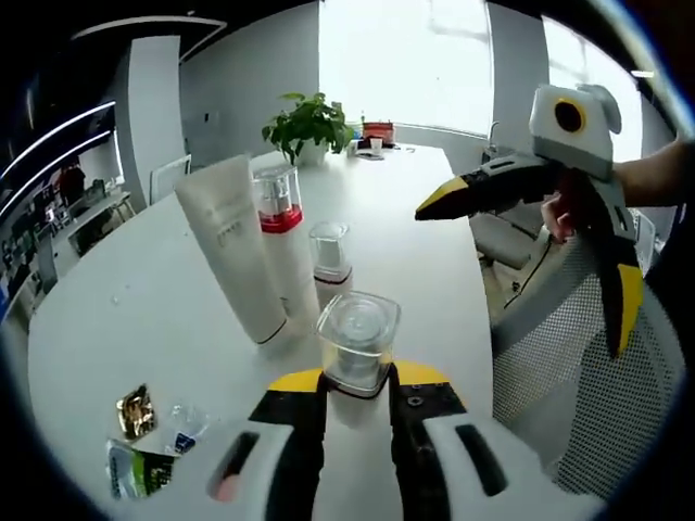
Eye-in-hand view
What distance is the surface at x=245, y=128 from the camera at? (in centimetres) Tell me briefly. 234.2 cm, roughly.
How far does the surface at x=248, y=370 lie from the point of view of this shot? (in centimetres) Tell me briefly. Its depth is about 19.9 cm.
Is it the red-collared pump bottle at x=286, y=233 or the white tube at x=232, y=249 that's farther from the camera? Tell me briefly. The red-collared pump bottle, it's more distant.
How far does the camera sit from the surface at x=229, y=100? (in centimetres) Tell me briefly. About 213.8 cm from the camera.
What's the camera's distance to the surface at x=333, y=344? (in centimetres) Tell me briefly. The camera is 7.8 cm from the surface at x=333, y=344.
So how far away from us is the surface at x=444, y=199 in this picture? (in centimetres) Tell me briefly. I'd say 15.4 cm.
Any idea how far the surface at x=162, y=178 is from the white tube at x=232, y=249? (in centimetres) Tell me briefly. I'd say 113.7 cm.
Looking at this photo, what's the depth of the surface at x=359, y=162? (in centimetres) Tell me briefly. It's about 96.0 cm away.
